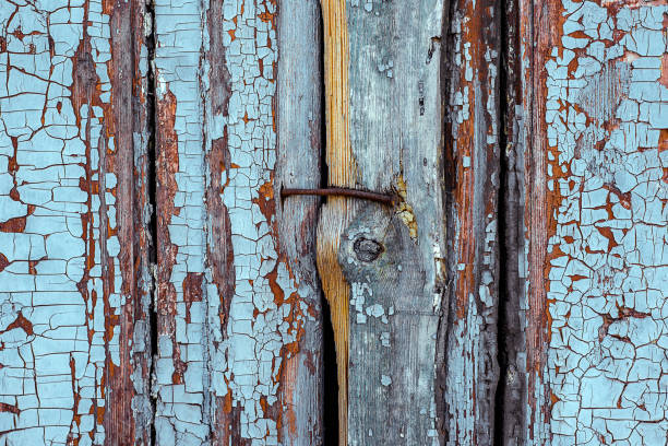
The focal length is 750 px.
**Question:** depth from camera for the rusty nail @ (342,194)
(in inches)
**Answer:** Approximately 17.0 inches.

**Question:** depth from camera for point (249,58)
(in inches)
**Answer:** Approximately 17.6 inches.

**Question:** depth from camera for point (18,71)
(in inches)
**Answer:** Approximately 17.3 inches.

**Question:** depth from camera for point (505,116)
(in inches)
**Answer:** Approximately 17.2 inches.

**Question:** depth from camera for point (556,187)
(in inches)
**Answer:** Approximately 16.7 inches.

